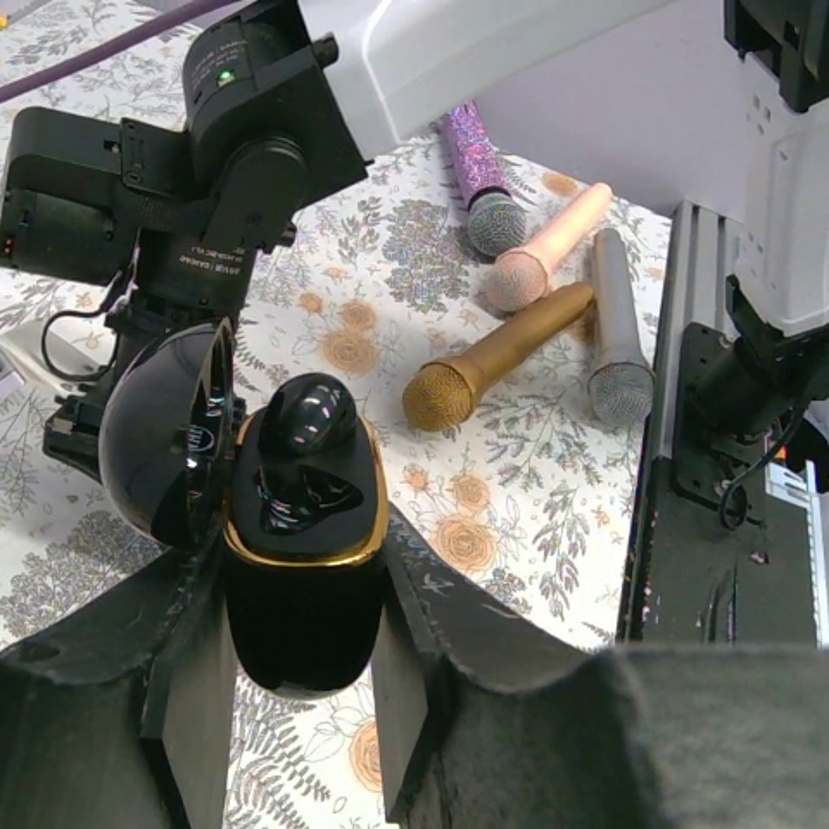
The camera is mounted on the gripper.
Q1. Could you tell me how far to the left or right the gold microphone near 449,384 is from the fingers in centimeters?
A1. 9.4 cm right.

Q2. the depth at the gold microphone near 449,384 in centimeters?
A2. Approximately 50.7 cm.

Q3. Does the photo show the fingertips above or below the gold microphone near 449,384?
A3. Below.

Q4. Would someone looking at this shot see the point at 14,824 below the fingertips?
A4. Yes.

